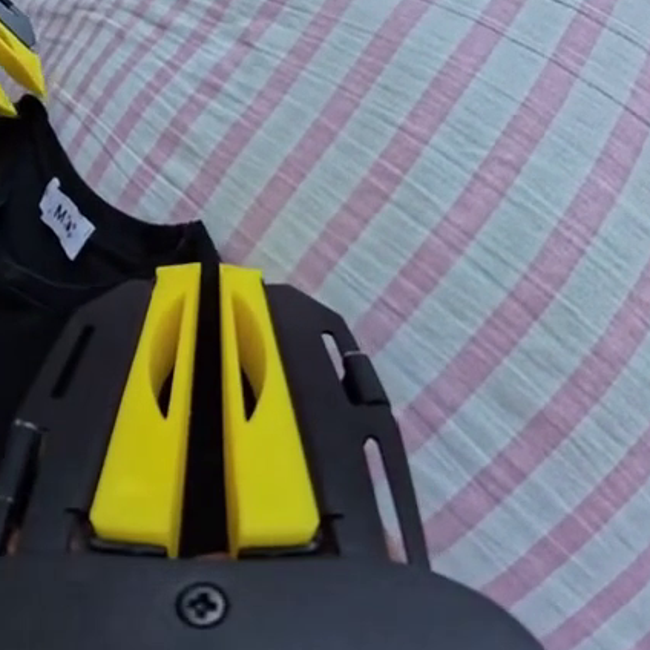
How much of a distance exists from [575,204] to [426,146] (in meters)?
0.061

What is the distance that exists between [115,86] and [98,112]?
20 mm

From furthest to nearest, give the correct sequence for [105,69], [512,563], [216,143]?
[105,69]
[216,143]
[512,563]

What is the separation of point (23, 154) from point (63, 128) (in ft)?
0.146

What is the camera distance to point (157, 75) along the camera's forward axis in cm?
20.4

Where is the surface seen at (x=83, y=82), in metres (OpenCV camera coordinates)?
(-0.156, -0.164, 0.227)

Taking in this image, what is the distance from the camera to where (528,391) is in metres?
0.148

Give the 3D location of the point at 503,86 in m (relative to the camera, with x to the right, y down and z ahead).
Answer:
(0.077, -0.091, 0.153)

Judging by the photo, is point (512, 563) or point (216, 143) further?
point (216, 143)

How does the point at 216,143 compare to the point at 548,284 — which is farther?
the point at 216,143

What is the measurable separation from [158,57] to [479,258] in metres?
0.205

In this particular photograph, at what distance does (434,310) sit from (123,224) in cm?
15.5

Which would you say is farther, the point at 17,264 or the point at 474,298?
the point at 17,264

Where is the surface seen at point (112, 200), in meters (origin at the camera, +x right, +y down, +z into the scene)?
(-0.113, -0.068, 0.206)

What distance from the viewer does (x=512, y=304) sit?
5.93 inches

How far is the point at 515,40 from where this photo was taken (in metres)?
0.152

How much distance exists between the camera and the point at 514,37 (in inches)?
5.99

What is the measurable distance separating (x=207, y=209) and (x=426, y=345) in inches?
4.49

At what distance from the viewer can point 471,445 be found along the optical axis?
15.2cm

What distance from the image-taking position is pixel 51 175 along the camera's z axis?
22.2cm

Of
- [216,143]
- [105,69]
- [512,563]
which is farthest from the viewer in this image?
[105,69]

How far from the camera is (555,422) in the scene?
0.144m

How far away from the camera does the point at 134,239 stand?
0.196 metres
